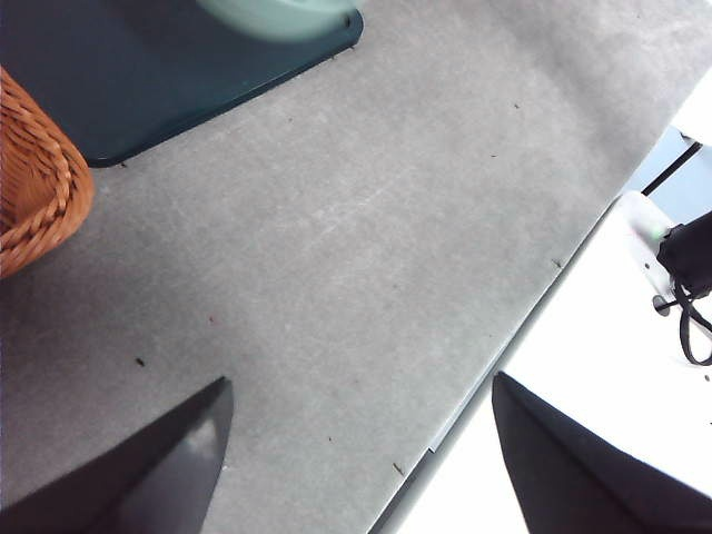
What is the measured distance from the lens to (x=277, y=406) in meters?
0.289

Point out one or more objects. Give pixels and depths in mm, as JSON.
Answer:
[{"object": "tray", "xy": [144, 78], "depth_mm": 331}]

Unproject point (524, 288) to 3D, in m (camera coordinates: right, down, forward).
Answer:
(0.125, 0.016, 0.394)

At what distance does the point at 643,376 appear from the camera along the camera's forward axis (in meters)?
0.406

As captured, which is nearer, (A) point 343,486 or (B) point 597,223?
(A) point 343,486

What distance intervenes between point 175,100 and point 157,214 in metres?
0.083

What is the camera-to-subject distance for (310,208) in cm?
34.7

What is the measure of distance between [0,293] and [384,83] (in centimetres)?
30.8

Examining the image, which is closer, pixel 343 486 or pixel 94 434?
pixel 94 434

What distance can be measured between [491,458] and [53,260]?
28.4 cm

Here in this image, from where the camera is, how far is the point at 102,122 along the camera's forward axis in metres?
0.308

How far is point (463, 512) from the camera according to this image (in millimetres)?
307

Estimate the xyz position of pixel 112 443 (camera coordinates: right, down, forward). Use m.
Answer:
(-0.125, 0.087, 0.252)

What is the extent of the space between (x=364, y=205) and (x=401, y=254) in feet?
0.146

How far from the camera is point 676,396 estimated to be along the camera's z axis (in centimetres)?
41.2

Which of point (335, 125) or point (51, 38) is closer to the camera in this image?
point (51, 38)

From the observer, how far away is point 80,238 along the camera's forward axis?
11.11 inches

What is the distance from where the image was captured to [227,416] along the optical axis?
0.388 ft
